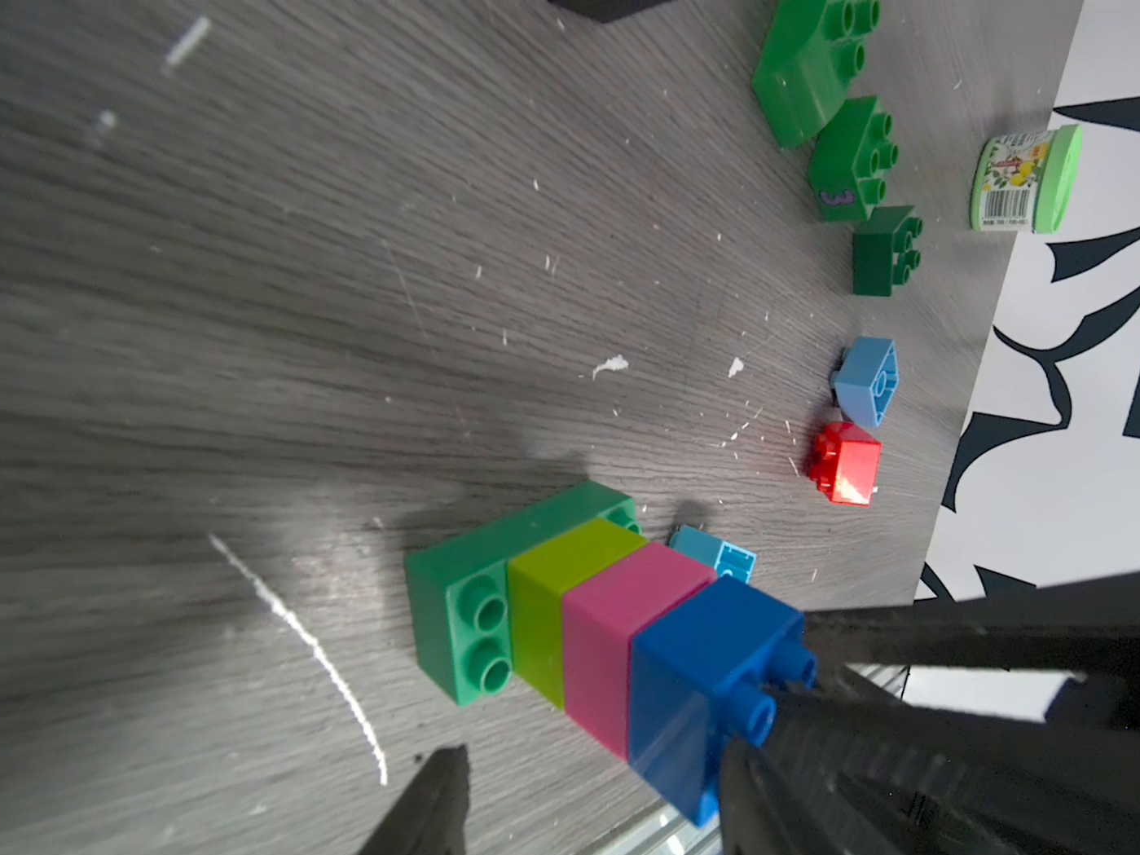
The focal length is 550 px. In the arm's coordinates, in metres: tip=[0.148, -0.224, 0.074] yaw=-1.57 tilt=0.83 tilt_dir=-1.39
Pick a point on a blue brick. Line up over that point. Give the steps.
Blue brick: at (723, 650)
Going straight down, the gripper lands at: (444, 664)
Offset right in the image ≈ 0.024 m
Offset up in the image ≈ 0.017 m
Image right, in the arm's axes = (cos(yaw), sin(yaw)) = (cos(-1.57), sin(-1.57)) = (0.001, -1.000)
Image up, in the arm's axes = (-sin(yaw), cos(yaw)) = (1.000, 0.001)
Move = offset right · image right + offset up · image up = 0.024 · (0.001, -1.000) + 0.017 · (1.000, 0.001) = (0.017, -0.024) m
New position = tip + move = (0.148, -0.224) + (0.017, -0.024) = (0.165, -0.248) m
Distance to move = √(0.017² + (-0.024)²) = 0.029 m
Lined up before the move (within 0.02 m)? 0.029 ≥ 0.02, so no
